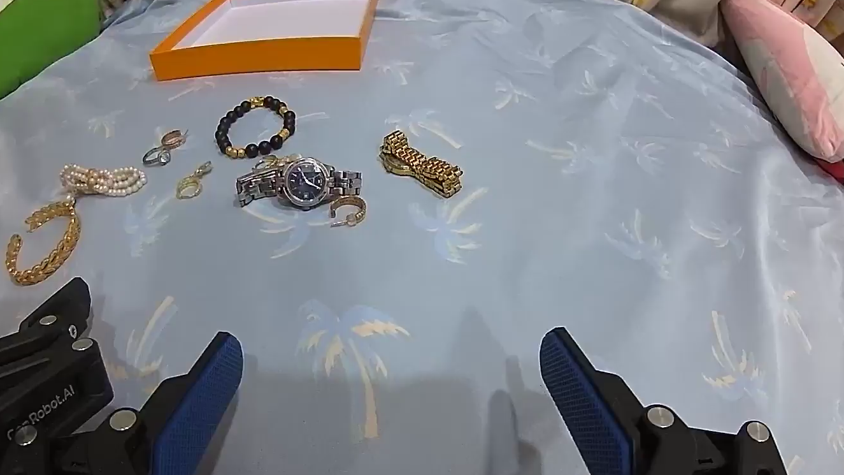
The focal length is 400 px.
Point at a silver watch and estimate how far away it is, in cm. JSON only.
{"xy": [302, 182], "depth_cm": 19.3}
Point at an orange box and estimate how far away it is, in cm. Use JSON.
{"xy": [313, 23], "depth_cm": 39.1}
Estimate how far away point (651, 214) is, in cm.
20.1
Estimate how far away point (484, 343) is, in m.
0.146
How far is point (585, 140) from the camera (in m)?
0.252
